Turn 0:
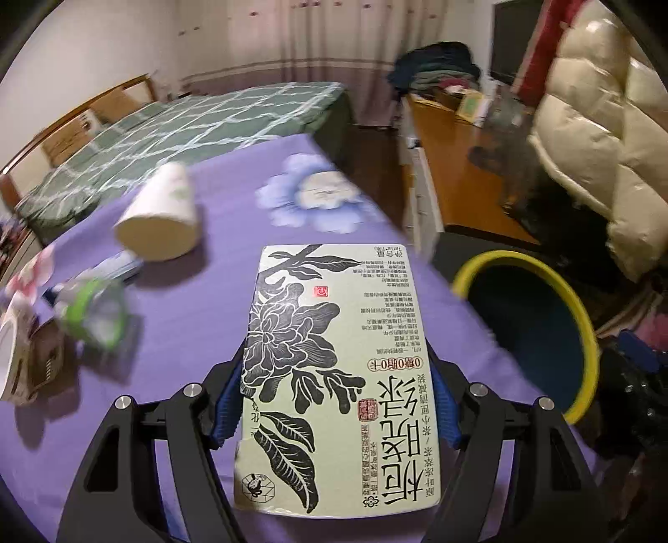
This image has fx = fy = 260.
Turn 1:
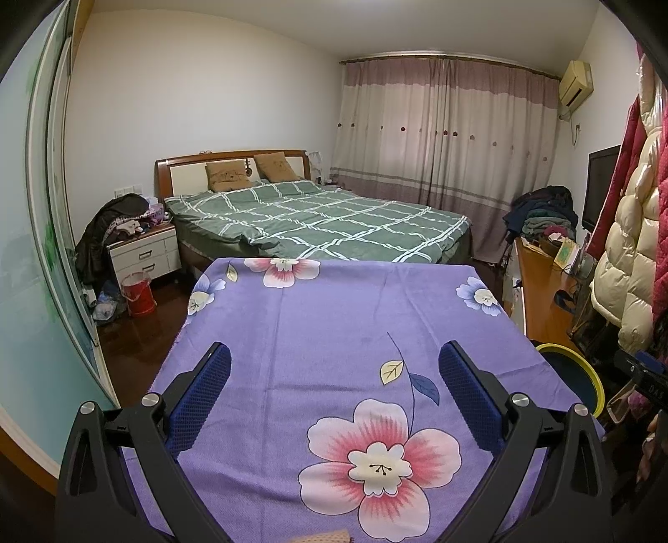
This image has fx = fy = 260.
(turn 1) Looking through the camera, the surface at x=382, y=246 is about 125cm away.
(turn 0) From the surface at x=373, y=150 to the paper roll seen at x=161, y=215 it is 229cm.
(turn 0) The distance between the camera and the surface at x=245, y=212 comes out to 24cm.
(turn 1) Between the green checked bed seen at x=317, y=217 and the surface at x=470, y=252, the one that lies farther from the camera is the surface at x=470, y=252.
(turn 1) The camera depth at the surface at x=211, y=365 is 9cm.
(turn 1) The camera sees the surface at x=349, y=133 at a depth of 325cm.
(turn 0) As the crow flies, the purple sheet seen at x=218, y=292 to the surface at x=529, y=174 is 68cm.
